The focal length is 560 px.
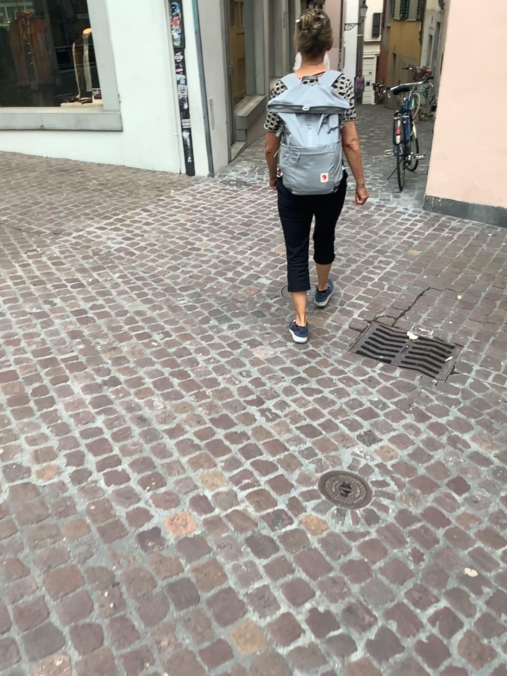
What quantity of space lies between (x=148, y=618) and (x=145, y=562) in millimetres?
191

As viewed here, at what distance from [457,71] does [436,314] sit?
85.0 inches

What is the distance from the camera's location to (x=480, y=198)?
179 inches

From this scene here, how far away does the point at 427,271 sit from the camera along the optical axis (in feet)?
12.7

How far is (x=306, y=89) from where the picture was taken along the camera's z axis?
260cm

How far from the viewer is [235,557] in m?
1.81

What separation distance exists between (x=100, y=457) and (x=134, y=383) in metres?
0.53

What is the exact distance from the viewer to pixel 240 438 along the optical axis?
235cm

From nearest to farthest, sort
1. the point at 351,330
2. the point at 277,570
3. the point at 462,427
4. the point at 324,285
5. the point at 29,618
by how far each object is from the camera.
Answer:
the point at 29,618 → the point at 277,570 → the point at 462,427 → the point at 351,330 → the point at 324,285

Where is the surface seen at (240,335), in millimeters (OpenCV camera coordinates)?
(-67, 26, 3117)

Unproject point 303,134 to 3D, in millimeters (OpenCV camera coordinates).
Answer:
(233, -890, 2551)

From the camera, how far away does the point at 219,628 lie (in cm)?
159

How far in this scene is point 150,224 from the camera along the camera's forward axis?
4.58m

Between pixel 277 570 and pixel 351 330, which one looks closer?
pixel 277 570

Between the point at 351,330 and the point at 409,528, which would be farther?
the point at 351,330

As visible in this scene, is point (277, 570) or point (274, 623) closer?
point (274, 623)

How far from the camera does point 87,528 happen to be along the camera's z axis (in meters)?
1.87

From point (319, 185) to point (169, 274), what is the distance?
147 centimetres

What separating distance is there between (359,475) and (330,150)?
1.46 meters

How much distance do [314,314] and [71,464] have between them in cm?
176

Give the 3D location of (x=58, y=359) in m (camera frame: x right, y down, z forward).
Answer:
(-0.97, 0.14, 2.79)

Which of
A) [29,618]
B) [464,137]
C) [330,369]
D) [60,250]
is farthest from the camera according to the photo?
[464,137]

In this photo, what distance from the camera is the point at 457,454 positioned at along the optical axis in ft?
7.65
